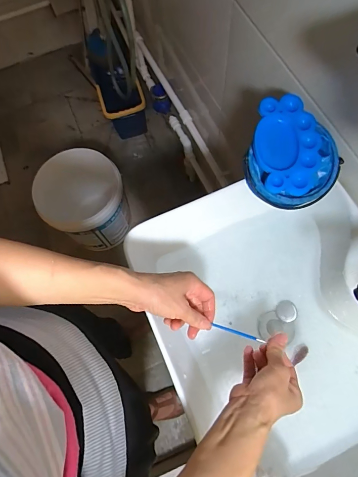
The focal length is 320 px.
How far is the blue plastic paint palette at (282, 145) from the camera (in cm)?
47.9
